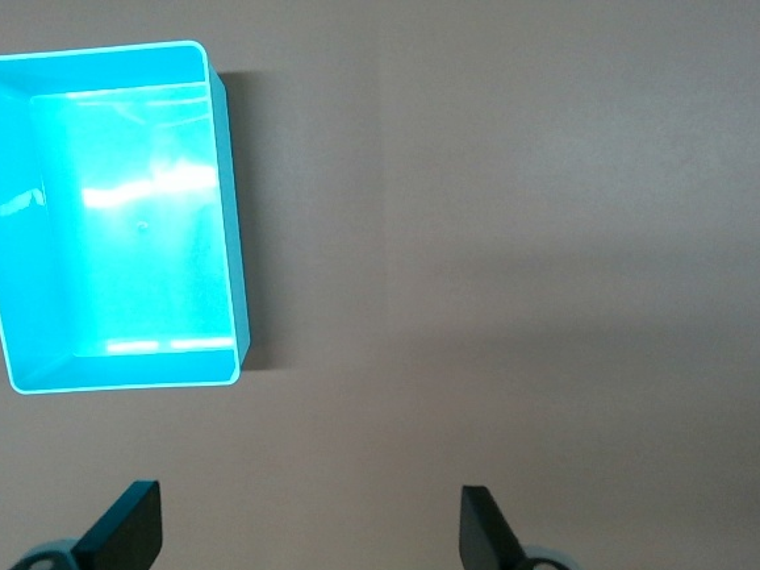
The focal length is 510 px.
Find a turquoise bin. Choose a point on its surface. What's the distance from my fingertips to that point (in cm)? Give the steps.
Where the fingertips would meet: at (311, 514), depth ~ 16.4 cm
Turquoise bin: at (97, 148), depth ~ 56.6 cm
Forward = object depth - fingertip depth = 56.6 - 16.4 = 40.2 cm
Right of the fingertips ~ -26.4 cm
Down from the fingertips ~ -25.6 cm
Total distance = sqrt(forward**2 + right**2 + down**2) = sqrt(40.2**2 + (-26.4)**2 + (-25.6)**2) = 54.5 cm
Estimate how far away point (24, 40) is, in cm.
54.4
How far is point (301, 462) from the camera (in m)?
0.640
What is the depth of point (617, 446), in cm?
62.5
